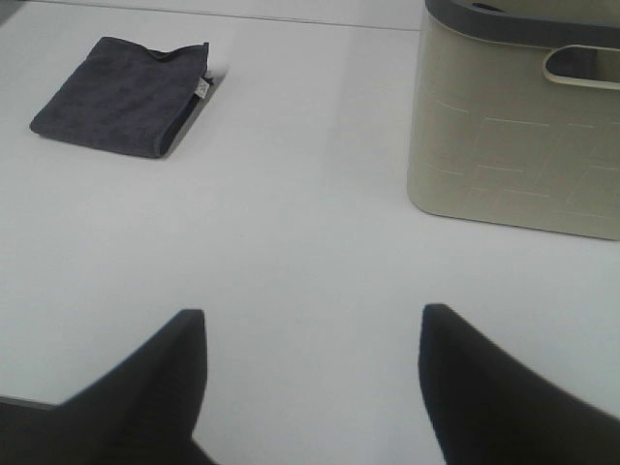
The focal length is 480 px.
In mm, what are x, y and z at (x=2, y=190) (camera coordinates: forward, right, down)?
(491, -308, -26)

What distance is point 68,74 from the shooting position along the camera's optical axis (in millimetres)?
619

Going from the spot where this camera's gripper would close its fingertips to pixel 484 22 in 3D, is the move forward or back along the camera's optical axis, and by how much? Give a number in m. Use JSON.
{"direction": "forward", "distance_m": 0.184}

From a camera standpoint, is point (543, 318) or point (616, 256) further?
point (616, 256)

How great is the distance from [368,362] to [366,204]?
0.540 ft

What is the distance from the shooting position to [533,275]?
0.431m

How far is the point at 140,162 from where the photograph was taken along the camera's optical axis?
51.8 centimetres

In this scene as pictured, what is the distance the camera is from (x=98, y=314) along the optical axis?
1.322ft

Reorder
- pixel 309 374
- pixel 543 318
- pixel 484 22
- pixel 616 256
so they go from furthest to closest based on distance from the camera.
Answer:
pixel 616 256 → pixel 543 318 → pixel 309 374 → pixel 484 22

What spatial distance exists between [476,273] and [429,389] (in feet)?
1.120

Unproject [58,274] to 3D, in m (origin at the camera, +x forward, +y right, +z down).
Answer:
(0.427, -0.220, 0.051)

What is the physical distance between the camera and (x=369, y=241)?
0.455m

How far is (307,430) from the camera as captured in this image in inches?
13.64

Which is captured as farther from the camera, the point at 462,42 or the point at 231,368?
the point at 231,368

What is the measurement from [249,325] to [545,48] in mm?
291

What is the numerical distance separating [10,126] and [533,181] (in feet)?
1.800

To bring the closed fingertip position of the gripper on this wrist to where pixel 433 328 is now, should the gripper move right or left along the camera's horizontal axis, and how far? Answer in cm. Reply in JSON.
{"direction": "right", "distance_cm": 2.7}

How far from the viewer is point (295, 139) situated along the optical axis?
54.7 centimetres

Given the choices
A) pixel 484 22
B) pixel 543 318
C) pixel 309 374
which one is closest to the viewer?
pixel 484 22

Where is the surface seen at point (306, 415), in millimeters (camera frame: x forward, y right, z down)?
(353, -3, 144)

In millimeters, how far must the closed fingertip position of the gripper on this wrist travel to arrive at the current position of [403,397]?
271

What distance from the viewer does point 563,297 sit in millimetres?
417

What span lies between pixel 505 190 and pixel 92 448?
0.411 metres

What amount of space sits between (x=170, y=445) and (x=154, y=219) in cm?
39.9

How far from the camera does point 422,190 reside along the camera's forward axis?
0.456 meters

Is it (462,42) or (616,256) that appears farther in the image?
(616,256)

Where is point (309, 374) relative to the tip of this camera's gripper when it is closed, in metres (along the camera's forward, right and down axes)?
(0.252, -0.001, 0.090)
